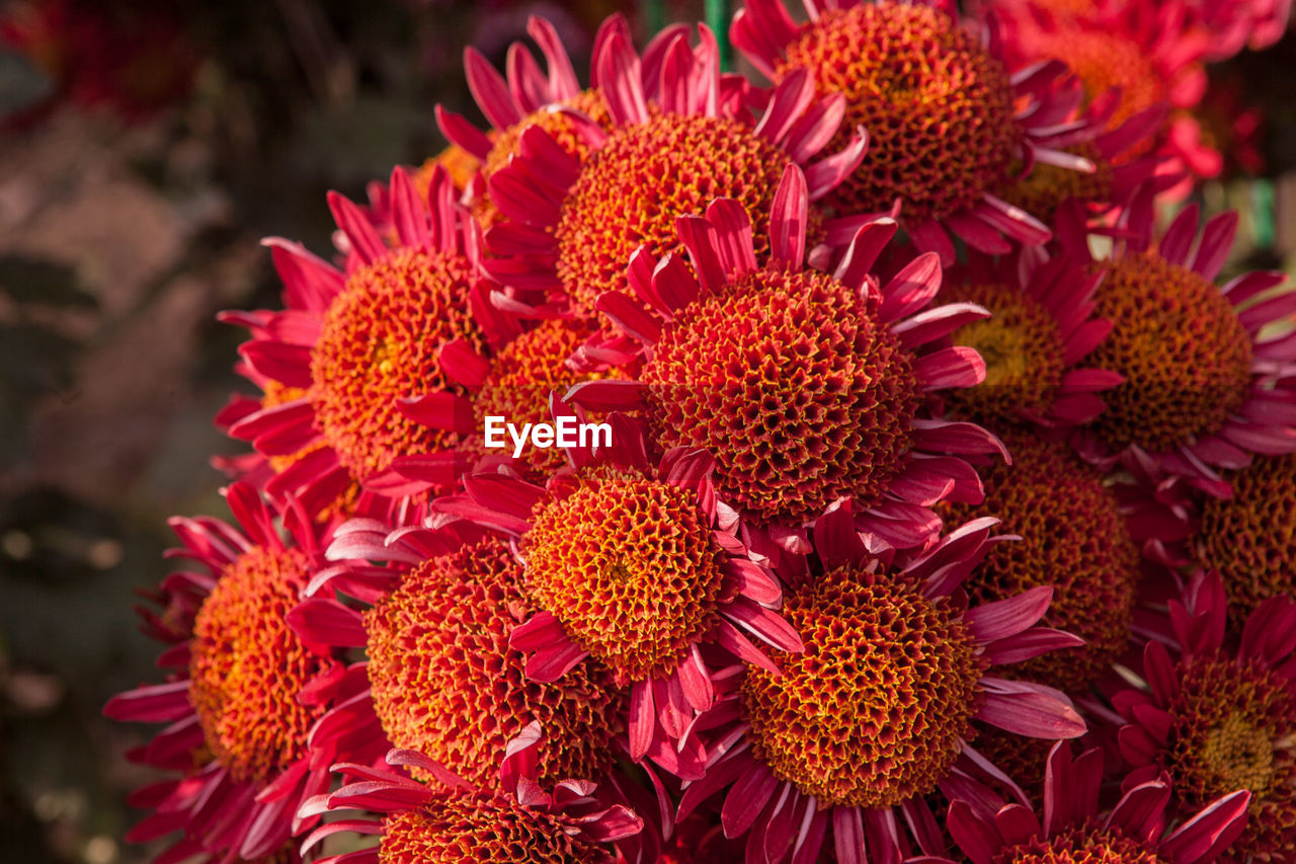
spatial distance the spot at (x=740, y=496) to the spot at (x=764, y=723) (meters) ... 0.03
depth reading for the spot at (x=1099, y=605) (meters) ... 0.21
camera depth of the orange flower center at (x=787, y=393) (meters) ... 0.19
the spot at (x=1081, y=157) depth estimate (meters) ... 0.23
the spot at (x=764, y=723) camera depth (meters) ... 0.19
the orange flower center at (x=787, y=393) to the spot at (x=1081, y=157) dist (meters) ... 0.08
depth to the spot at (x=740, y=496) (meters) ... 0.19
